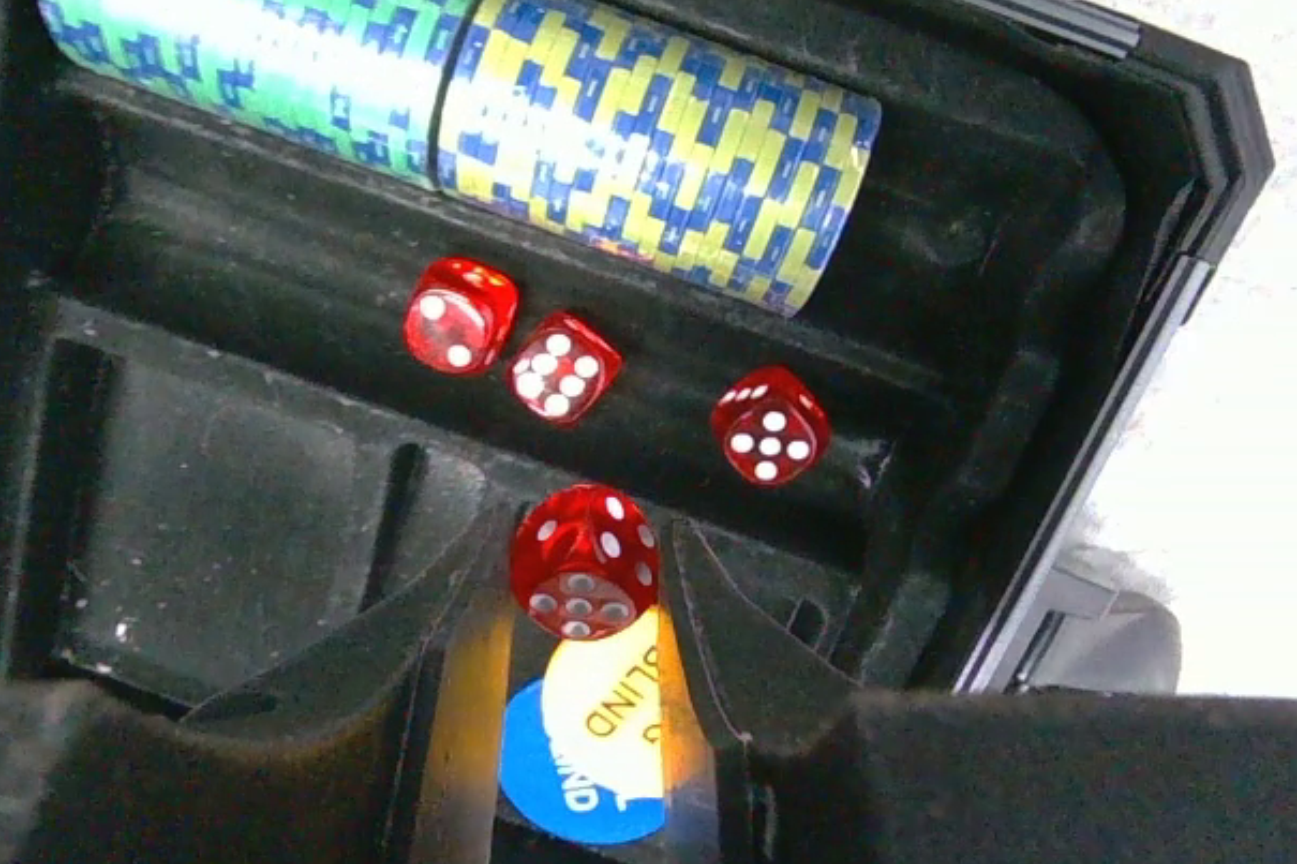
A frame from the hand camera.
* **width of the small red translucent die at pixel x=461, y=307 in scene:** 2.0 centimeters
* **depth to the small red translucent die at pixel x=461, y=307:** 17.8 centimeters
